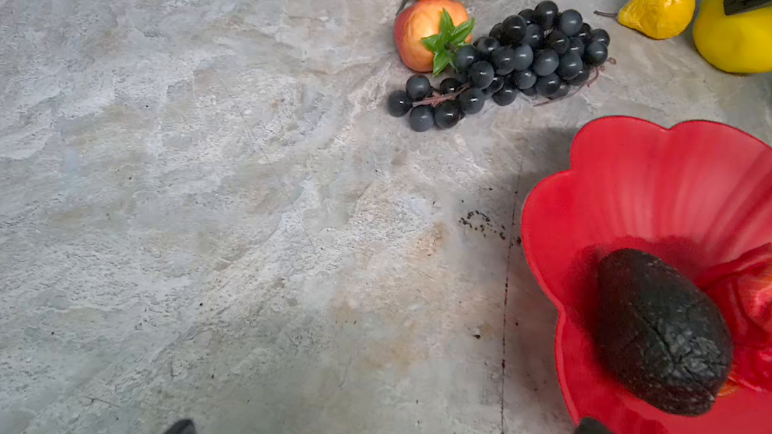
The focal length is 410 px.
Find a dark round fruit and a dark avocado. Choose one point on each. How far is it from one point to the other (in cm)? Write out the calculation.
Dark round fruit: at (400, 102), depth ≈ 30.6 cm
Dark avocado: at (661, 335), depth ≈ 19.4 cm
Offset across the image ≈ 17.3 cm
Depth offset = 30.6 - 19.4 = 11.2 cm
Distance = sqrt(offset across the image^2 + depth offset^2) = sqrt(17.3^2 + 11.2^2) = 20.6 cm
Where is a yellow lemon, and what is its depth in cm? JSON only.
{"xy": [747, 43], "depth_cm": 37.9}
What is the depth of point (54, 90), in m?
0.290
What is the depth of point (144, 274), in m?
0.231
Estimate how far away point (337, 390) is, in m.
0.213
